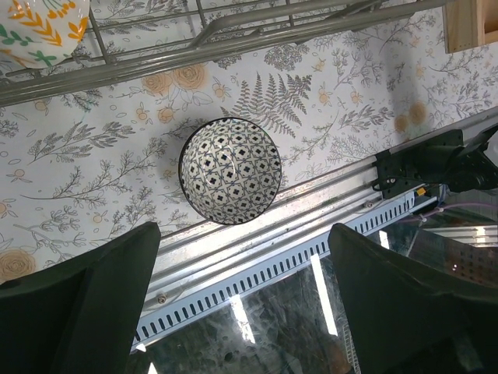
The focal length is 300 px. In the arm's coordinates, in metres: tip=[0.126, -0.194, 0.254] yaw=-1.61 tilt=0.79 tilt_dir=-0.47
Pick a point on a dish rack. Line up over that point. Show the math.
Dish rack: pixel (118, 66)
Going straight down, the gripper lands at: (180, 182)
Gap right in the image: about -0.052 m
Gap up in the image: about 0.089 m
Image right, in the arm's axes = (cos(yaw), sin(yaw)) = (cos(-1.61), sin(-1.61)) = (-0.039, -0.999)
Image up, in the arm's axes = (-sin(yaw), cos(yaw)) = (0.999, -0.039)
Move = gap right * image right + gap up * image up = -0.052 * (-0.039, -0.999) + 0.089 * (0.999, -0.039) = (0.091, 0.048) m
Target = tip + move = (0.126, -0.194) + (0.091, 0.048) = (0.217, -0.146) m
Distance to move = sqrt(0.091^2 + 0.048^2) = 0.103 m
Lined up before moving (within 0.02 m)? 0.103 >= 0.02, so no
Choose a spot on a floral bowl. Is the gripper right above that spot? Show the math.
Floral bowl: pixel (230, 167)
Going straight down, the gripper lands at: (180, 182)
Gap right in the image: about 0.071 m
Gap up in the image: about 0.009 m
Image right, in the arm's axes = (cos(yaw), sin(yaw)) = (cos(-1.61), sin(-1.61)) = (-0.039, -0.999)
Image up, in the arm's axes = (-sin(yaw), cos(yaw)) = (0.999, -0.039)
Move = gap right * image right + gap up * image up = 0.071 * (-0.039, -0.999) + 0.009 * (0.999, -0.039) = (0.006, -0.071) m
Target = tip + move = (0.126, -0.194) + (0.006, -0.071) = (0.132, -0.265) m
Distance to move = sqrt(0.006^2 + (-0.071)^2) = 0.071 m
Lined up (within 0.02 m)? 0.071 >= 0.02, so no
